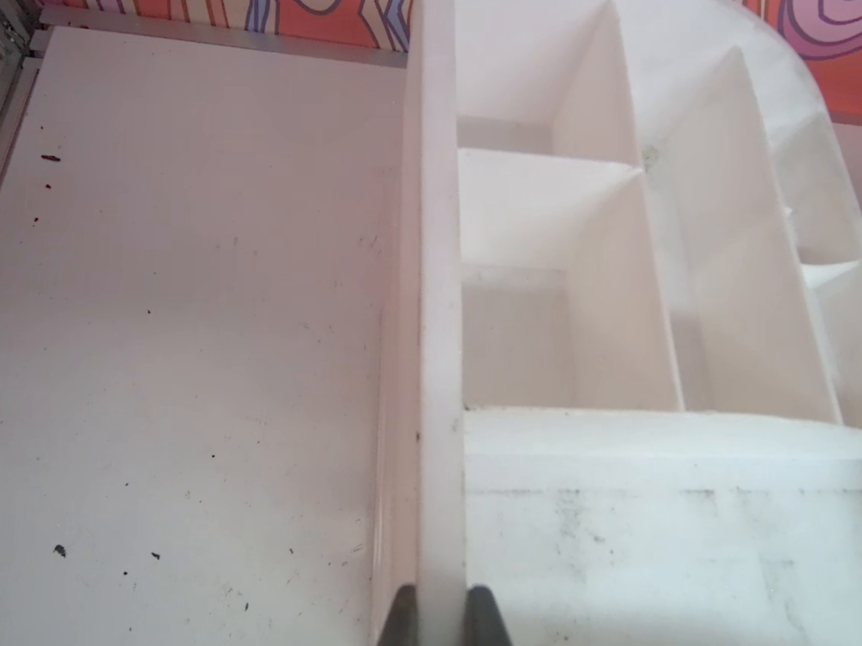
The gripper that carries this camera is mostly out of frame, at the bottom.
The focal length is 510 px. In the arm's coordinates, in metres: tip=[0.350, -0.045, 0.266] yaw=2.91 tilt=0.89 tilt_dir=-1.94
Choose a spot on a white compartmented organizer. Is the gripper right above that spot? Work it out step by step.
White compartmented organizer: pixel (656, 450)
Where the gripper would land: (440, 617)
Gap right in the picture ~ 0.074 m
Gap up in the picture ~ 0.038 m
Picture right, in the arm's axes = (cos(yaw), sin(yaw)) = (cos(2.91), sin(2.91)) = (-0.973, 0.230)
Picture up, in the arm's axes = (-sin(yaw), cos(yaw)) = (-0.230, -0.973)
Move = gap right * picture right + gap up * picture up = 0.074 * (-0.973, 0.230) + 0.038 * (-0.230, -0.973) = (-0.081, -0.020) m
Goal = tip + move = (0.350, -0.045) + (-0.081, -0.020) = (0.269, -0.065) m
Distance to move = sqrt((-0.081)**2 + (-0.020)**2) = 0.083 m
Lined up (within 0.02 m)? 0.083 >= 0.02, so no
